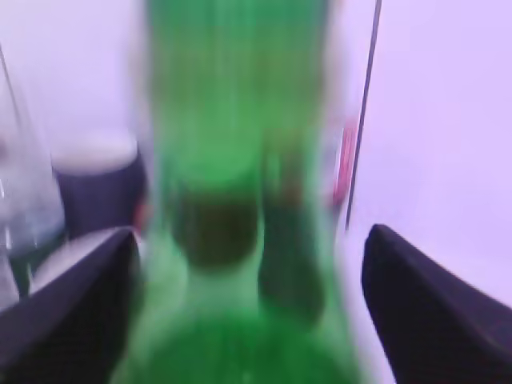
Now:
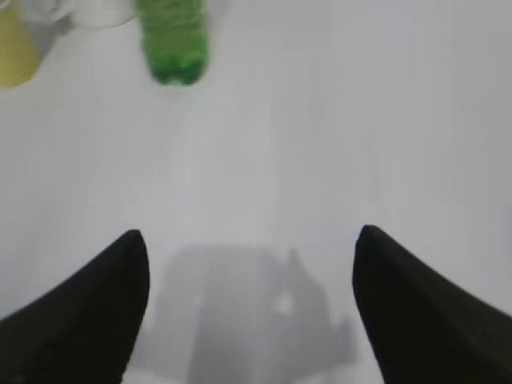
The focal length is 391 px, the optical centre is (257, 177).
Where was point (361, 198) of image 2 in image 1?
out of view
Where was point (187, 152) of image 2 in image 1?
out of view
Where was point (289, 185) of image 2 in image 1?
out of view
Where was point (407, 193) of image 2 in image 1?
out of view
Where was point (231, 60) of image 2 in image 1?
out of view
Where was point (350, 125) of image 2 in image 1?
out of view
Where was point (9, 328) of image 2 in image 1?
on the gripper
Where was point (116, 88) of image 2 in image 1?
out of view
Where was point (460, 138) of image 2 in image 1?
out of view
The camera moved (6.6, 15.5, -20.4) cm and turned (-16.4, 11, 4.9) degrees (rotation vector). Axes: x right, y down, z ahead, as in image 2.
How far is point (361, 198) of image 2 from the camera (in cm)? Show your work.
Match in image 1: out of view, so can't triangulate
Estimated depth ≈ 28.7 cm
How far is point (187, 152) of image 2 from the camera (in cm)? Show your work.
Match in image 1: out of view, so can't triangulate
Estimated depth ≈ 30.3 cm
